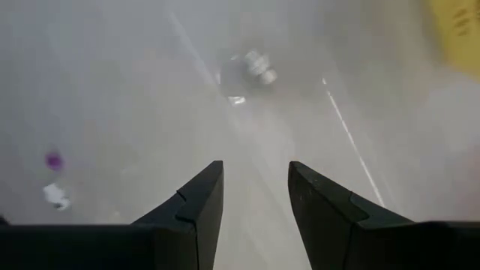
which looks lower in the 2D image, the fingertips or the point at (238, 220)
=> the point at (238, 220)
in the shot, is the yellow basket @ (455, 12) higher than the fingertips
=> yes
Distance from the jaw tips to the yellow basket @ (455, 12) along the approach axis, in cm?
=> 9.6
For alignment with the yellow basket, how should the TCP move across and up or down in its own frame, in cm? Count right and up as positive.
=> (14.3, 7.6)
